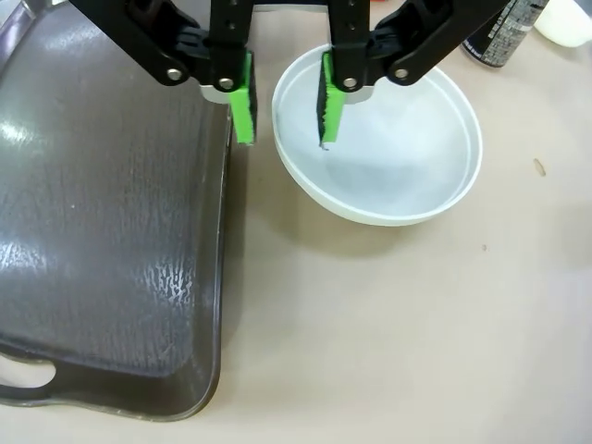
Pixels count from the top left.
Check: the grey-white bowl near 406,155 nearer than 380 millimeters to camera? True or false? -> true
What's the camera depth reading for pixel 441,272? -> 185 millimeters
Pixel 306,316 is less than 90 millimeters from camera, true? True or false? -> false
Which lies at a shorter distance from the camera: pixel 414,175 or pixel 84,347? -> pixel 84,347
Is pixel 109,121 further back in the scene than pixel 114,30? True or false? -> true
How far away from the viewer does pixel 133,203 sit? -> 186 millimeters
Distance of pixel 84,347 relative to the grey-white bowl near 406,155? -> 230 millimeters
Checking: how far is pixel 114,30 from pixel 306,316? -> 155 millimeters
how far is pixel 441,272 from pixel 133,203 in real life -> 189 millimeters
